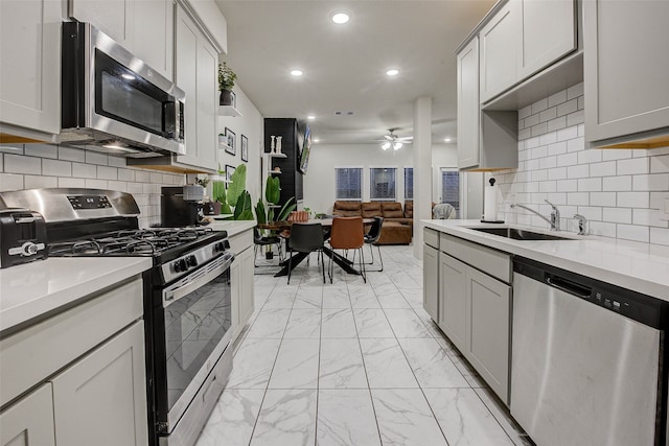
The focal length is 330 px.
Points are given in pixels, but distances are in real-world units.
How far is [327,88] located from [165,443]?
5.06 m

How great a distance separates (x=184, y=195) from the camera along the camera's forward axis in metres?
2.37

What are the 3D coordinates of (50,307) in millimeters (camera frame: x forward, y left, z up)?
(743, 637, -190)

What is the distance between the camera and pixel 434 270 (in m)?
2.70

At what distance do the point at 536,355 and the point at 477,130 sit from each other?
184 centimetres

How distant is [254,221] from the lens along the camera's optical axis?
300cm

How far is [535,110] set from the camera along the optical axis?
7.97ft

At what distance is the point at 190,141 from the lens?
2.32 metres

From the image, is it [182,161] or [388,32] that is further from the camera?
[388,32]

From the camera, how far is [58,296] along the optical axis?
0.76 m

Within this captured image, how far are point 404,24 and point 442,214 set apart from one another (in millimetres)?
5193

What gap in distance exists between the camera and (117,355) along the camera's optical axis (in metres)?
1.02

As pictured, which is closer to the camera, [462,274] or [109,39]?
[109,39]

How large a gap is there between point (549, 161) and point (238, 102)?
4.33 meters

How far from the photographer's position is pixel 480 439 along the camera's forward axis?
1.53 meters

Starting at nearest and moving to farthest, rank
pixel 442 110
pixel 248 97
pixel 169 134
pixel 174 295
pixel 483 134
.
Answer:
pixel 174 295 < pixel 169 134 < pixel 483 134 < pixel 248 97 < pixel 442 110

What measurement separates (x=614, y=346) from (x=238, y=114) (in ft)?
11.2

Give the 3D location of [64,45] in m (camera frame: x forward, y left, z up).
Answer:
(1.22, 1.00, 0.66)

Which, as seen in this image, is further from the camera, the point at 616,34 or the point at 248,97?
the point at 248,97

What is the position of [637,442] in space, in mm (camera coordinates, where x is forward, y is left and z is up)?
(907, -829, -601)

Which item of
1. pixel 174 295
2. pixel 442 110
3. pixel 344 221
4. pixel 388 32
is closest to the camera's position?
pixel 174 295

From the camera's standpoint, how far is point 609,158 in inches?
69.6

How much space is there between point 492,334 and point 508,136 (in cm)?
169
